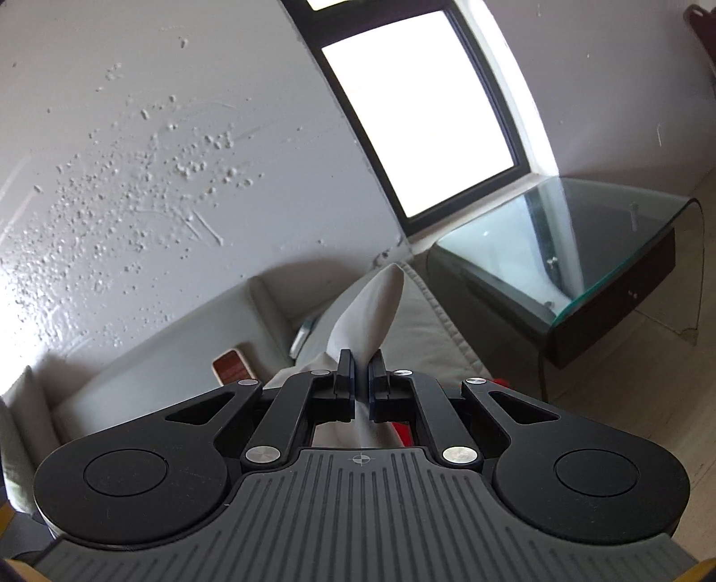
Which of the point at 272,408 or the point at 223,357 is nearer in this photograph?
the point at 272,408

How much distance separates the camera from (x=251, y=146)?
0.638 m

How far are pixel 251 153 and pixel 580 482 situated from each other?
0.738m

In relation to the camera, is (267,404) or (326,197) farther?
(326,197)

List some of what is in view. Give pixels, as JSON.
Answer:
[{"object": "window", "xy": [416, 108]}, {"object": "sweatshirt", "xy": [371, 308]}, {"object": "glass side table", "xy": [582, 259]}]

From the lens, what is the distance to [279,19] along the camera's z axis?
1.800 ft

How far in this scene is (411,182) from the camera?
83.9 cm

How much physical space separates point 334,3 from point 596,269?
2.770 ft

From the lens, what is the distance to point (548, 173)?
864 mm

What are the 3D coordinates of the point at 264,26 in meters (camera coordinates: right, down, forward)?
(-0.226, -0.585, 0.547)

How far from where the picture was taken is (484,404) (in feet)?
0.247

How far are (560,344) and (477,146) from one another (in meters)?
0.619

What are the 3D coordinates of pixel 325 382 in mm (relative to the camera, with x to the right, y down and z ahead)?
(-12, 28, 97)

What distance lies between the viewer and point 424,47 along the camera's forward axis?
0.709 metres

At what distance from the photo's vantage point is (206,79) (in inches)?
22.14

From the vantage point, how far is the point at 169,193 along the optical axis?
0.626 meters

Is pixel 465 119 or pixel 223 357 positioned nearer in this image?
pixel 223 357

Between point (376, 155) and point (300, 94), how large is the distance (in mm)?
223
